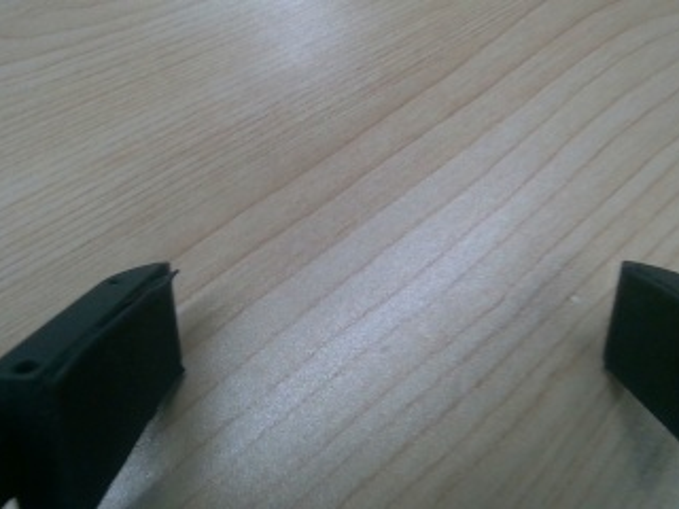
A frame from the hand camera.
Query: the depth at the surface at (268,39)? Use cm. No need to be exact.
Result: ~14 centimeters
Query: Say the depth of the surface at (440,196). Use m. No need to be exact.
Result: ~0.12 meters
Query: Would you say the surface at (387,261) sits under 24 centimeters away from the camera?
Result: yes
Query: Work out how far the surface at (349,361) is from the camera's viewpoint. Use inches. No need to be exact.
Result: ~4 inches
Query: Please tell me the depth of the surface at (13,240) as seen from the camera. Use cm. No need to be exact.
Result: ~11 centimeters
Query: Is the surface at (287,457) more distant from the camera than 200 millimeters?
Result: no
